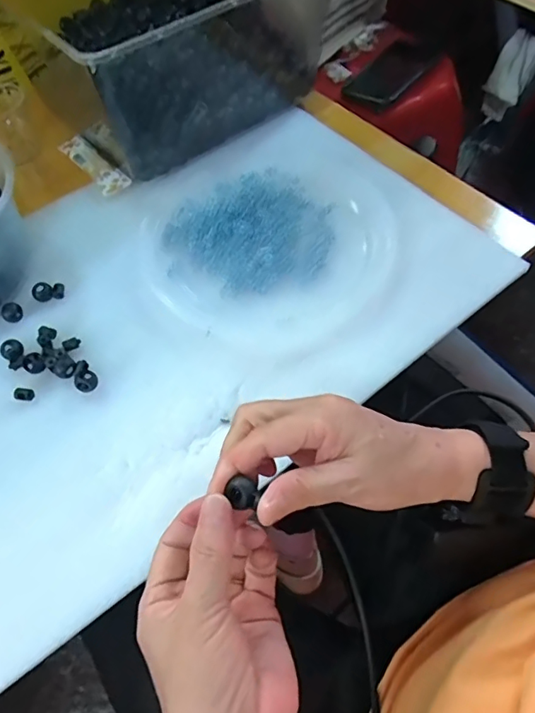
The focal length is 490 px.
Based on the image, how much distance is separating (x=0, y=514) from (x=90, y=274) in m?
0.23

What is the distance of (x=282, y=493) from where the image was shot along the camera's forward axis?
0.26m

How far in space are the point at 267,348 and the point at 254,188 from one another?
0.636ft

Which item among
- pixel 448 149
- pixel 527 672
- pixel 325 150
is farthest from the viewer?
pixel 448 149

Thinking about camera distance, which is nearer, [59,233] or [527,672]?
[527,672]

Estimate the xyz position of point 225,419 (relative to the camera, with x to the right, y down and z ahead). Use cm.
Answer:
(-3.5, 5.2, 40.7)

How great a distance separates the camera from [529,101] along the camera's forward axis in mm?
894

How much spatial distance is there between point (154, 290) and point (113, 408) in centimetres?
12.3

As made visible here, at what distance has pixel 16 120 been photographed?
1.910 feet

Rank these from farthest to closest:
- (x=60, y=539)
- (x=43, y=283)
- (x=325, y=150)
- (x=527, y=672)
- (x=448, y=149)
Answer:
(x=448, y=149)
(x=325, y=150)
(x=43, y=283)
(x=60, y=539)
(x=527, y=672)

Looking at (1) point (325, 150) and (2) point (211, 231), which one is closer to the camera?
(2) point (211, 231)

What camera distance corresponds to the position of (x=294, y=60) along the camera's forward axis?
62.0 centimetres

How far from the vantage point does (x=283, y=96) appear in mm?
614

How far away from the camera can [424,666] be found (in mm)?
319

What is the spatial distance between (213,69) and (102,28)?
0.17m

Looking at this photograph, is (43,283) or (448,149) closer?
(43,283)

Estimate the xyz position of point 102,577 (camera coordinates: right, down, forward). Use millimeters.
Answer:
(-116, 156, 349)

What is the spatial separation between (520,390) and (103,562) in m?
0.65

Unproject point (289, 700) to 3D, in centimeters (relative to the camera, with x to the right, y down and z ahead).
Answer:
(1.1, 16.9, 24.3)

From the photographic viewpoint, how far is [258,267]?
475mm

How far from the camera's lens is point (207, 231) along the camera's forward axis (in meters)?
0.50

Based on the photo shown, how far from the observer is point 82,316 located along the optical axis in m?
0.46

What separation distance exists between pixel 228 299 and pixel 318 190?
0.563ft
